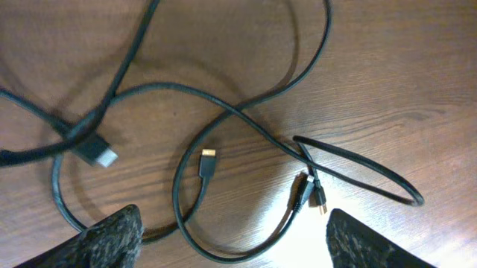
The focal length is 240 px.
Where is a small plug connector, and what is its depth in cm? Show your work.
Position in the image: (307, 186)
Edge pixels: (299, 211), (309, 175)
Span in the image = √((309 - 299)² + (211 - 175)²) = 37 px
Physical span ≈ 4.1 cm
Depth = focal length · physical span / span in the image = 240 · 4.1 / 37 = 26.6 cm
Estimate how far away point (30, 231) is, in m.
0.19
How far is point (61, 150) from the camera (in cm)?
18.1
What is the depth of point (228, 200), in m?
0.25
